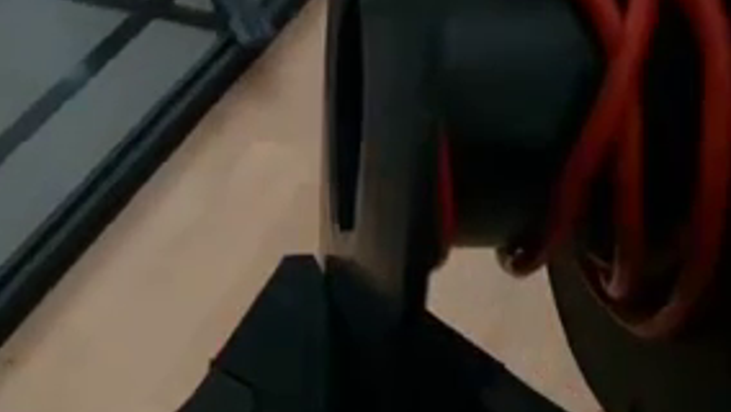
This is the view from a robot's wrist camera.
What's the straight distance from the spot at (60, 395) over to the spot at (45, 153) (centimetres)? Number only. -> 140.4
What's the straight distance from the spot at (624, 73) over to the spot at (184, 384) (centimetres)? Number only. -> 31.0
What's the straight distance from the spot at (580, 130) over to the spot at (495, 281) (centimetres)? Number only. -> 30.3
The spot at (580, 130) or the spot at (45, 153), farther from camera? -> spot at (45, 153)
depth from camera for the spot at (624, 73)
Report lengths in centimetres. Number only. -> 9.6
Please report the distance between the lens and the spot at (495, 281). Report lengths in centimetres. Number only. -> 39.7
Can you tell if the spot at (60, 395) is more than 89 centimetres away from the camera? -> no
